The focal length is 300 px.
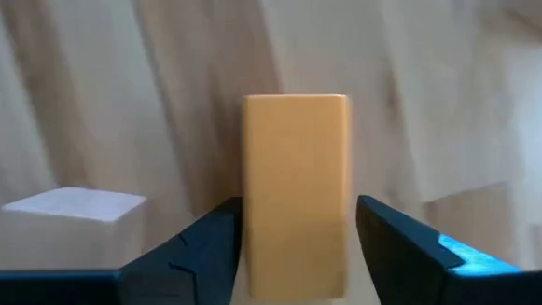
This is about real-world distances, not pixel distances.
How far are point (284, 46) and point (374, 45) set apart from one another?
0.111 ft

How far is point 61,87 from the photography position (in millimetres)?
108

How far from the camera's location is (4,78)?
106 mm

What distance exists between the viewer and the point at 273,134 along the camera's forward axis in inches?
3.34

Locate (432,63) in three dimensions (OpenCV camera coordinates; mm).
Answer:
(62, -34, 116)

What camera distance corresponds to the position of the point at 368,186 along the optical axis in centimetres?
11.8

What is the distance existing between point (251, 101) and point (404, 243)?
5.4 centimetres

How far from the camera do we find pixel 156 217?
0.371 feet

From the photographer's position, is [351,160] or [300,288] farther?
[351,160]

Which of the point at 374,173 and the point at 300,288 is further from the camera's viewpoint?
the point at 374,173

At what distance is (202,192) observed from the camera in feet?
0.37

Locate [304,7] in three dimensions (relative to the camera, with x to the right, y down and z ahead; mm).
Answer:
(12, -53, 111)

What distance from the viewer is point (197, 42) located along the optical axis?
11.0 cm

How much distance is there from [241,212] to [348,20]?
8.0 centimetres

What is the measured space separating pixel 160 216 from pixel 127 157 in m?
0.03

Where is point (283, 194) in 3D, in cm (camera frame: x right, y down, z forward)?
(0.3, 1.2, 8.6)

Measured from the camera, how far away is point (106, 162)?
110 mm

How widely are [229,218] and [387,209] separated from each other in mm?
48

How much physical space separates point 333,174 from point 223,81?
54 mm

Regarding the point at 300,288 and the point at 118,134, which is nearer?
the point at 300,288

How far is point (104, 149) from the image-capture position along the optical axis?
0.11m
